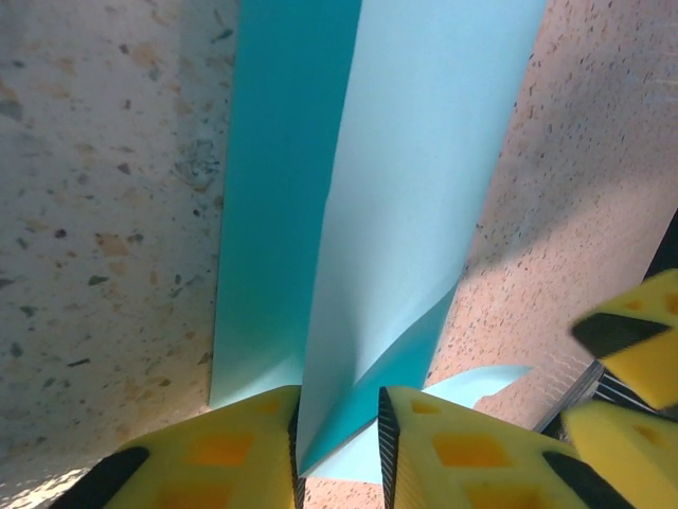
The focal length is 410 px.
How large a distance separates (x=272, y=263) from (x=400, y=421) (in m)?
0.040

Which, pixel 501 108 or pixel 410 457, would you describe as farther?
pixel 501 108

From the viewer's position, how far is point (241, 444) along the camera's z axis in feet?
0.216

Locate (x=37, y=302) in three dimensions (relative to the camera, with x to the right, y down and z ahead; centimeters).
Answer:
(-4.5, 0.7, 6.0)

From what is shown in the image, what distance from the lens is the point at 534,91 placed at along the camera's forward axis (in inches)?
5.53

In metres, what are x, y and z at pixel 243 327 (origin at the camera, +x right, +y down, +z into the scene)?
(-0.021, 0.016, 0.089)

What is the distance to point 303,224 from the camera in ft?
0.296

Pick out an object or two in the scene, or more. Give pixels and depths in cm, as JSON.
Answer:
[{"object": "paper", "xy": [413, 159], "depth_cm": 10.8}]

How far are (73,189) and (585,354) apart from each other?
542 millimetres

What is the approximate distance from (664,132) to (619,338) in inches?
9.90

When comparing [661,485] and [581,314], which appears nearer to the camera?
[661,485]

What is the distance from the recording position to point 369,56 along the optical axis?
85mm

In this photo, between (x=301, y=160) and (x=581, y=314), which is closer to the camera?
(x=301, y=160)

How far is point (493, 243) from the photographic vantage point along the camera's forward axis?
166 mm

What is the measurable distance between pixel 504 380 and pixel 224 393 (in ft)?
0.719

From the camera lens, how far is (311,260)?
0.316ft

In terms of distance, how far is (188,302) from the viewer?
0.078m

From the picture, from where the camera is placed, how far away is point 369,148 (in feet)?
0.312
